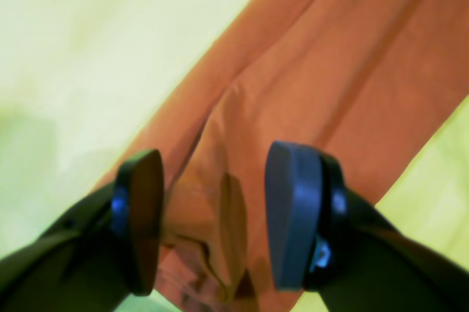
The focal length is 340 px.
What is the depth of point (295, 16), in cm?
18.8
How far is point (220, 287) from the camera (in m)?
0.174
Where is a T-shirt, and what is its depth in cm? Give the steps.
Location: (349, 57)
Edge pixels: (233, 23), (407, 165)
Apparent span = √((407 - 233)² + (165 - 23)²) = 225 px
Real span ≈ 13.1 cm
Distance from the camera = focal length × real span / apparent span = 340 × 13.1 / 225 = 19.8 cm
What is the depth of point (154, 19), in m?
0.169
